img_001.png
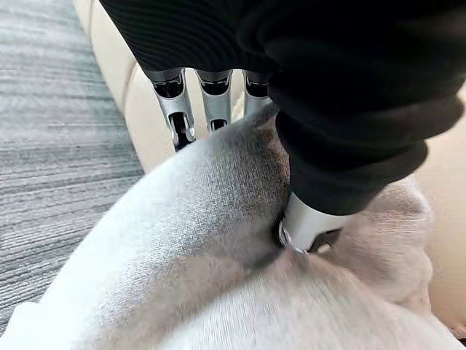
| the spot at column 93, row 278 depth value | 0.087m. |
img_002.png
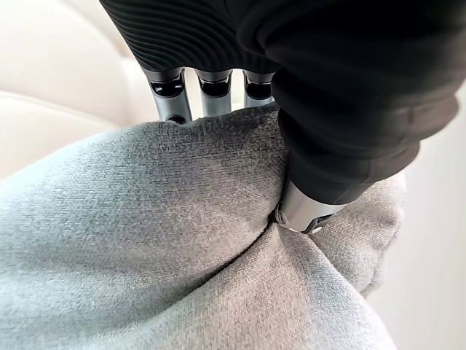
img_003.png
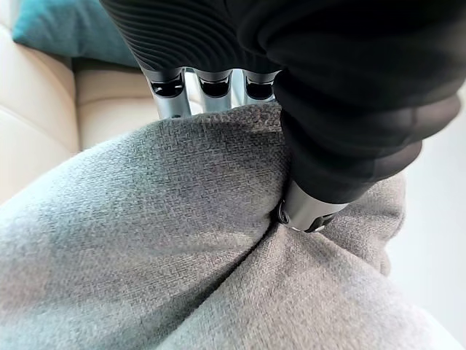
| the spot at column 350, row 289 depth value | 0.095m. |
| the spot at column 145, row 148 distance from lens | 0.079m. |
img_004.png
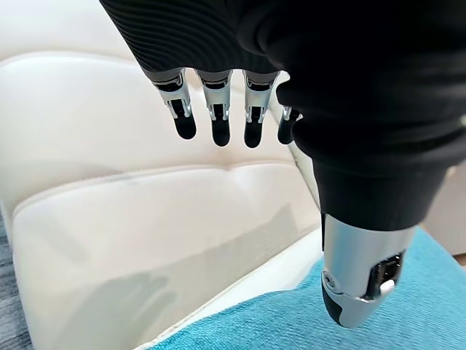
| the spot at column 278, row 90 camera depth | 0.064m. |
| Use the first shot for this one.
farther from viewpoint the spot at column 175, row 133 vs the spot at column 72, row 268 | The spot at column 175, row 133. |
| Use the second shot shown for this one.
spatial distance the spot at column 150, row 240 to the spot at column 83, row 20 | 0.559m. |
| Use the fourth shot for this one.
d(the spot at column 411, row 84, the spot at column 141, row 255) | 0.247m. |
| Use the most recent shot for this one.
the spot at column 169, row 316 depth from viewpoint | 0.225m. |
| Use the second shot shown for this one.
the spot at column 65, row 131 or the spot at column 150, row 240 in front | The spot at column 150, row 240. |
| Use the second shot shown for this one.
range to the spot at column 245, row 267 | 0.084m. |
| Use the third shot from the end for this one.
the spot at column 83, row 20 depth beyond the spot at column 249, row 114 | 0.355m. |
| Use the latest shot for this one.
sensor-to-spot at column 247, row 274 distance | 0.289m. |
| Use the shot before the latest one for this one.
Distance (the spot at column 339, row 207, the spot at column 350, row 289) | 0.038m. |
